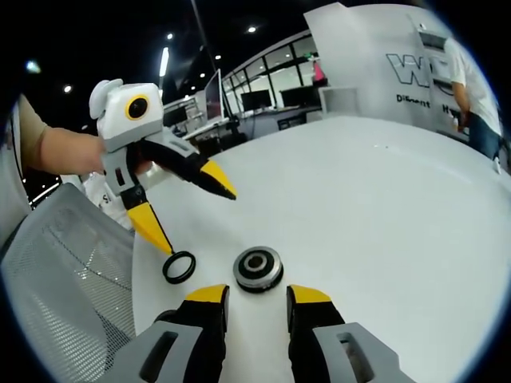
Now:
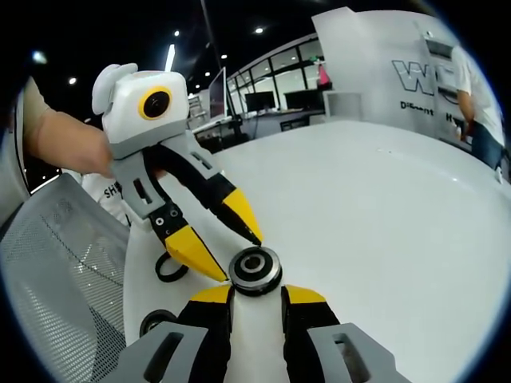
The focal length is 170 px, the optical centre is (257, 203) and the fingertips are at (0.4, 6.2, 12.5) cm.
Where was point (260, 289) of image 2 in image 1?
[263, 286]
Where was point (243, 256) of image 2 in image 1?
[246, 256]
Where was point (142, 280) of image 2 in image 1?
[149, 283]
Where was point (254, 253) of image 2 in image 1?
[256, 252]
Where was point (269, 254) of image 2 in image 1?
[270, 253]
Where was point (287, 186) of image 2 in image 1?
[285, 185]
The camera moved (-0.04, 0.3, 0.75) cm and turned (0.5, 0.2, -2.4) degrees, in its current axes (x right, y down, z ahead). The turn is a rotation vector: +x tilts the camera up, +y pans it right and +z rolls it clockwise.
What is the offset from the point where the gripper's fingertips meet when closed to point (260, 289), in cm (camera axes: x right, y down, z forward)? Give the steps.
Same point in image 1: (263, 286)
Lens distortion: small
Without the rotation = (263, 286) rotated by (-0.5, -0.2, 2.4) degrees = (259, 288)
Disparity in x = 259 − 260 = -1 px, too small to triangulate
Depth by eye ≈ 11.7 cm
Right of the camera ≈ 0.3 cm
Down from the camera ≈ 6.6 cm
Offset = (right, down, depth) − fingertips = (0.3, 6.6, 11.7) − (0.4, 6.2, 12.5) = (-0.1, 0.4, -0.8) cm
If I closed now, would that point be between the fingertips? yes
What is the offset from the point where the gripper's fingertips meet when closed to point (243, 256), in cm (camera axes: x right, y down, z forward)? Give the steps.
Same point in image 1: (246, 256)
Lens distortion: small
Without the rotation = (246, 256) rotated by (-0.5, -0.2, 2.4) degrees = (243, 257)
Disparity in y = 257 − 256 = 1 px, too small to triangulate
Depth by eye ≈ 13.7 cm
Right of the camera ≈ -1.2 cm
Down from the camera ≈ 4.5 cm
Offset = (right, down, depth) − fingertips = (-1.2, 4.5, 13.7) − (0.4, 6.2, 12.5) = (-1.6, -1.7, 1.2) cm
If I closed now, would that point be between the fingertips? maybe
